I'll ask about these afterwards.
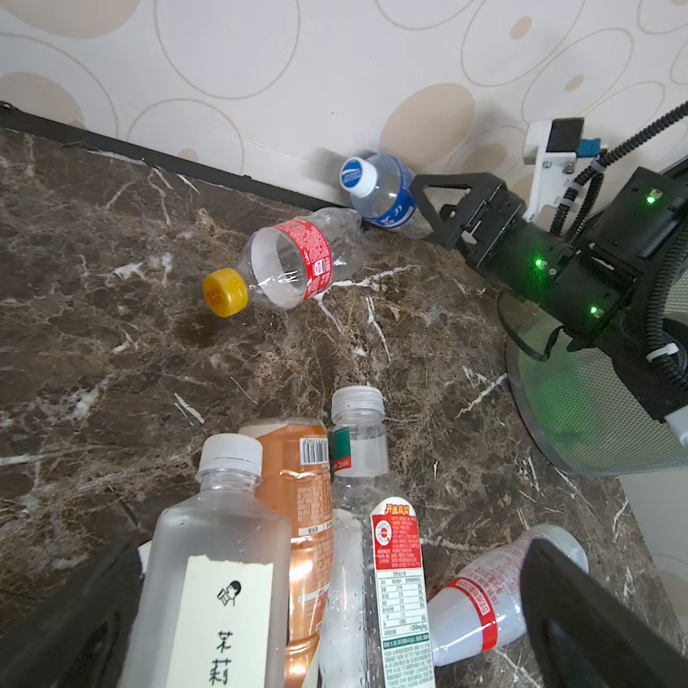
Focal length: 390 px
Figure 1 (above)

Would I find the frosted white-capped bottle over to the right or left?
left
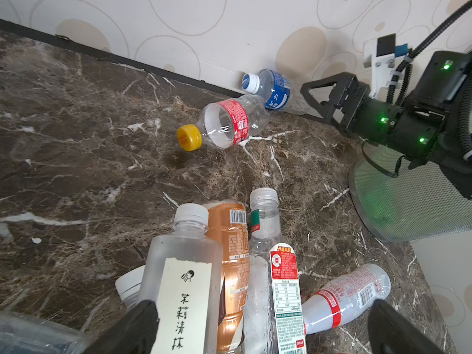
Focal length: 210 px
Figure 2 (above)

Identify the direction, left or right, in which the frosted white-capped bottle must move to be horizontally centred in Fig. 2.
left
